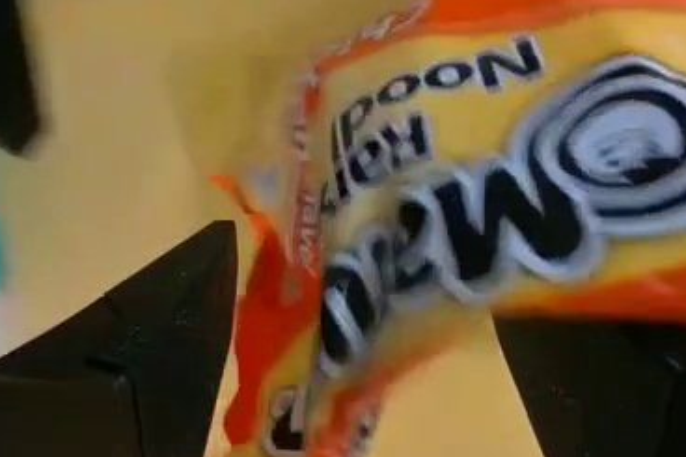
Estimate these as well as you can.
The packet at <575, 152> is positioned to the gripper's right.
